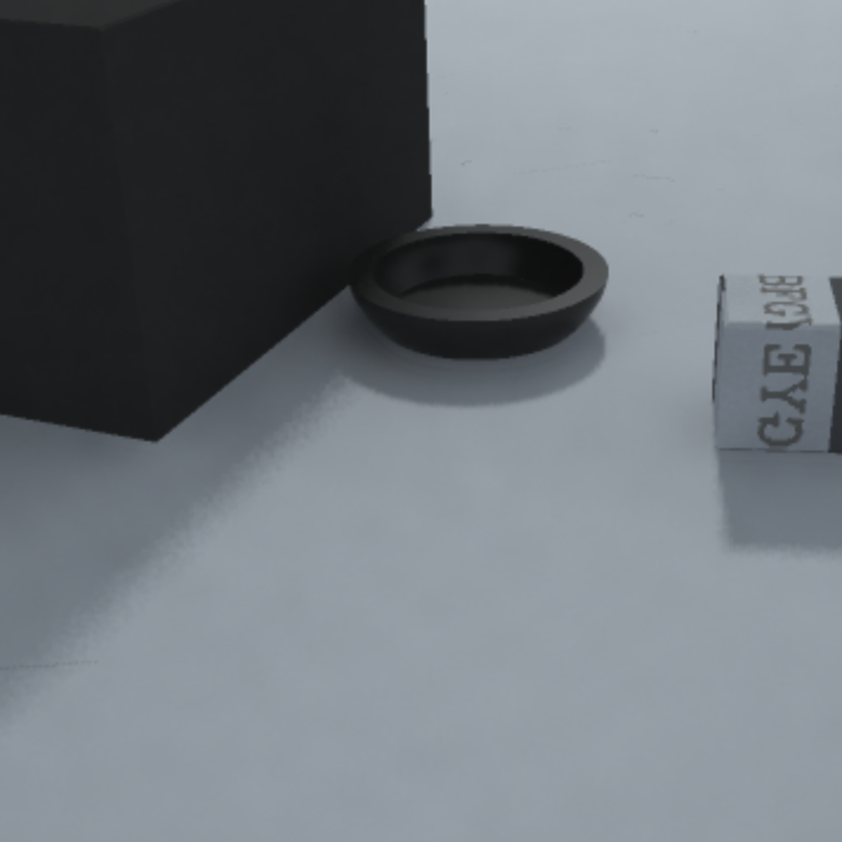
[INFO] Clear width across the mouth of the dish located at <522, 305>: 4 cm
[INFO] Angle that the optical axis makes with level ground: 27°
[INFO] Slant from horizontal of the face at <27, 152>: 90°
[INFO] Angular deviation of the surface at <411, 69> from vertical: 0°
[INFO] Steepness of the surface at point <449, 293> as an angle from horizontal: 0°
